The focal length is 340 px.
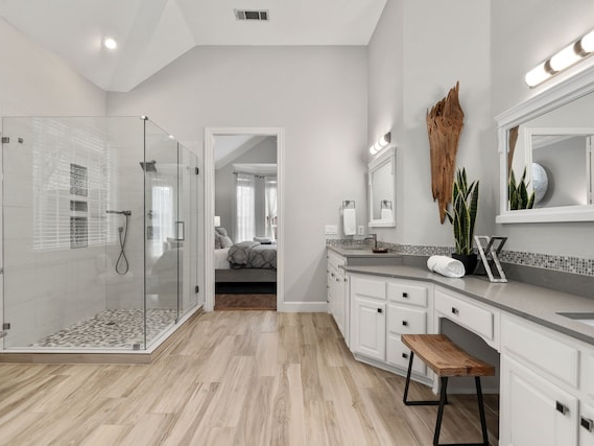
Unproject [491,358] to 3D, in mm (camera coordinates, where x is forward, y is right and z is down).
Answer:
(2274, 1298, 908)

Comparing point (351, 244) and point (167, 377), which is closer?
point (167, 377)

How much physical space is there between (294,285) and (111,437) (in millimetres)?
2696

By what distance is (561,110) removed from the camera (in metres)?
1.82

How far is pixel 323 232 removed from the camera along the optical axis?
425 cm

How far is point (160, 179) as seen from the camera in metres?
3.34

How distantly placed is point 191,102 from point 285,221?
1.91 metres

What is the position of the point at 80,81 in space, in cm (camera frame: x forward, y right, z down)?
(374, -241, -157)

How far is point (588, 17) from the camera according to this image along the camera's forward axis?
5.58 ft

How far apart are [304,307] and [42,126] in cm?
325

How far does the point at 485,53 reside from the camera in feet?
8.45

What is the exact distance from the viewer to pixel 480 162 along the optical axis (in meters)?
2.60

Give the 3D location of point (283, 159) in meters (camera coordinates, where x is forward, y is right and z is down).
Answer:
(4.24, -0.17, -0.80)

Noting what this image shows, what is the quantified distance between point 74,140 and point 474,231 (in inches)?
138

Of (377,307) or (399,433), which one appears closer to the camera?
(399,433)

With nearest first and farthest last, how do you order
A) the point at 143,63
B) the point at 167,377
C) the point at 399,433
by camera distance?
the point at 399,433
the point at 167,377
the point at 143,63

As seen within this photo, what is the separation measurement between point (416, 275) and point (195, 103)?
11.1 ft

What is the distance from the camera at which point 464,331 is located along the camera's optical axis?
2227mm

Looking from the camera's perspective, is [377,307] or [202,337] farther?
[202,337]

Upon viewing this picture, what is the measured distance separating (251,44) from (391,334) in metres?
3.74

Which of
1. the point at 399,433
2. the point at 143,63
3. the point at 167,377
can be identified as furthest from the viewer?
the point at 143,63

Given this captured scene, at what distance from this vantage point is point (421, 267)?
2.80 meters

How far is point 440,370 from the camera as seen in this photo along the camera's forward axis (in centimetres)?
165
